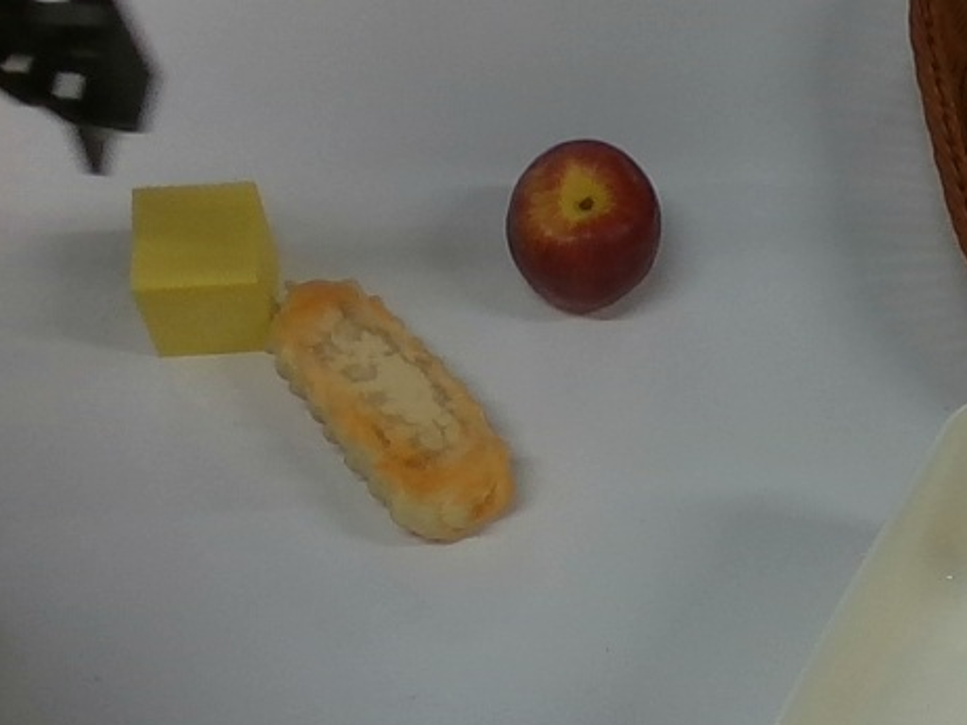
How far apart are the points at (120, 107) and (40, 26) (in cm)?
4.4
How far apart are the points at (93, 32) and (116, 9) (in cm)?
1.4
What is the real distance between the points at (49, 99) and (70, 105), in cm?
1.0
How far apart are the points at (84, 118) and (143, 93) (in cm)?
2.5
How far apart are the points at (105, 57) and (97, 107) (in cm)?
4.9
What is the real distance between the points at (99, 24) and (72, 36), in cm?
1.5
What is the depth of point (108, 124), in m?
0.744
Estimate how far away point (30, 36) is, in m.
0.687
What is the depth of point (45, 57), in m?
0.721
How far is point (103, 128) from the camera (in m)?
0.749
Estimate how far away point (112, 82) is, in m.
0.705
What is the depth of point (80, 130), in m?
0.744
